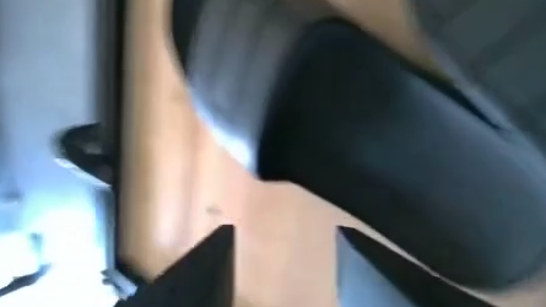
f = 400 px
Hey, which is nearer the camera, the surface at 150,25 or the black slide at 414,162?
The black slide at 414,162
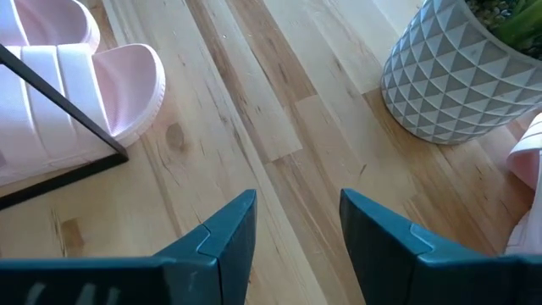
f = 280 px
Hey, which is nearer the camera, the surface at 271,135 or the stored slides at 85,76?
The stored slides at 85,76
